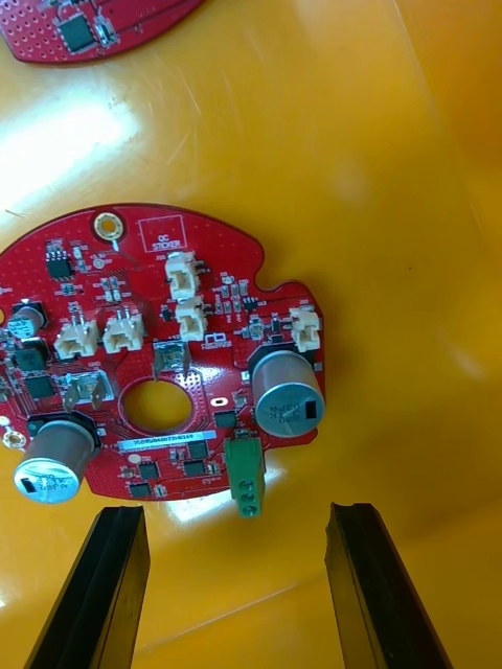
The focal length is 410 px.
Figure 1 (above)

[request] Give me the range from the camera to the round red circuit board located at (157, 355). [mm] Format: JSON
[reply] {"estimate_mm": 101}
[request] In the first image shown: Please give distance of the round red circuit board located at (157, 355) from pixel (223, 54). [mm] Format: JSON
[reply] {"estimate_mm": 71}
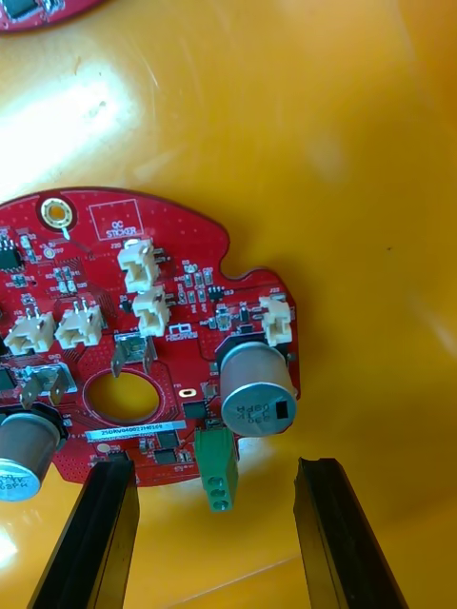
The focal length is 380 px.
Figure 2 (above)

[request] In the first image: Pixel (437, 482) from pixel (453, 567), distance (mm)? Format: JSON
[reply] {"estimate_mm": 28}
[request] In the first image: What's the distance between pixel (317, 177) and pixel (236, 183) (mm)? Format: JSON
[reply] {"estimate_mm": 20}
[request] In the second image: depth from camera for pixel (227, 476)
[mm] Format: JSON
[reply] {"estimate_mm": 94}
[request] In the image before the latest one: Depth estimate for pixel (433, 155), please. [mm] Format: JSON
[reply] {"estimate_mm": 100}
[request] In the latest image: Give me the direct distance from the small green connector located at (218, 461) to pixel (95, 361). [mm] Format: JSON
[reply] {"estimate_mm": 40}
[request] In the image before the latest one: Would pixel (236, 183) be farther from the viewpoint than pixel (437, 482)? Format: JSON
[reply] {"estimate": false}
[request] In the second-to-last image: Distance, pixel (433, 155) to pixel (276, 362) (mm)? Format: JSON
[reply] {"estimate_mm": 63}
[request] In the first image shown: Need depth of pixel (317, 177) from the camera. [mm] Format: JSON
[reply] {"estimate_mm": 101}
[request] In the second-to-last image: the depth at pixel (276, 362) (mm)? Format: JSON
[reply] {"estimate_mm": 99}
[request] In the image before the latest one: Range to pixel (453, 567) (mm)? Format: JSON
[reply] {"estimate_mm": 131}
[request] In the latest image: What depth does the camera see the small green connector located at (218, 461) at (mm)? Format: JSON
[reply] {"estimate_mm": 96}
